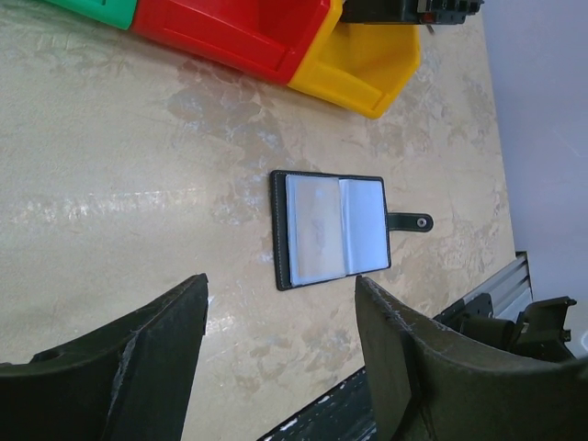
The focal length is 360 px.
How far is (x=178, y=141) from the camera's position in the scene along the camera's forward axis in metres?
0.258

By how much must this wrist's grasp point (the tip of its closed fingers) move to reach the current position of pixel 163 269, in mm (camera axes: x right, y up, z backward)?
(-86, -7, -98)

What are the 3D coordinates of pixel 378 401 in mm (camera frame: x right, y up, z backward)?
(24, -54, -108)

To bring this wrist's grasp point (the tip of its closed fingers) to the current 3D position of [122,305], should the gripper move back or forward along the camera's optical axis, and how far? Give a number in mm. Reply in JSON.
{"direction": "forward", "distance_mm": 79}

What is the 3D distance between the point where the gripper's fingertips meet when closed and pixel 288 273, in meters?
0.164

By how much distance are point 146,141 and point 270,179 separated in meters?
0.105

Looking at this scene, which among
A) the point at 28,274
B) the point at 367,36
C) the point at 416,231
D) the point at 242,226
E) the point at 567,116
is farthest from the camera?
the point at 567,116

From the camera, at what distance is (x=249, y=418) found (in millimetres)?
281

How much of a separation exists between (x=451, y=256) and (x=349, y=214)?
0.757 feet

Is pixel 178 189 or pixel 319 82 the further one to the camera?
pixel 319 82

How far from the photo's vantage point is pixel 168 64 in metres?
0.257

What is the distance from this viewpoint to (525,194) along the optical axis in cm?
66.4

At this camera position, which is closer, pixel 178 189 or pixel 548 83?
pixel 178 189

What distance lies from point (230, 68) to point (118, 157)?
0.393ft

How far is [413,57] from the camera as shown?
0.332m

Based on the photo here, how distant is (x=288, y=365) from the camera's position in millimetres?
309

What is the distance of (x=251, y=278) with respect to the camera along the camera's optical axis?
0.291 m

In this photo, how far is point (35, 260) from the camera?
199 millimetres

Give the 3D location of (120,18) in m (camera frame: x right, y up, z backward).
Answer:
(-0.106, 0.121, -0.209)

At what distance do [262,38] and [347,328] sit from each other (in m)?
0.272

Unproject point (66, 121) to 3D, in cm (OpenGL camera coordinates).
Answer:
(-14.1, 6.1, -21.4)

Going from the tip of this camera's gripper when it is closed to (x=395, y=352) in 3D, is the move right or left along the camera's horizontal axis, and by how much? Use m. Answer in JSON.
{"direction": "right", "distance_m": 0.032}

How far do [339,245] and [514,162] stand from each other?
0.501 metres

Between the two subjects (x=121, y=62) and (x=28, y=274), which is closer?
(x=28, y=274)

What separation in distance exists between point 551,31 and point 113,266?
0.730 m

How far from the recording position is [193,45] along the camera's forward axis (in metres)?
0.239

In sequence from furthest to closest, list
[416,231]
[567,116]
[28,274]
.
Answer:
[567,116], [416,231], [28,274]
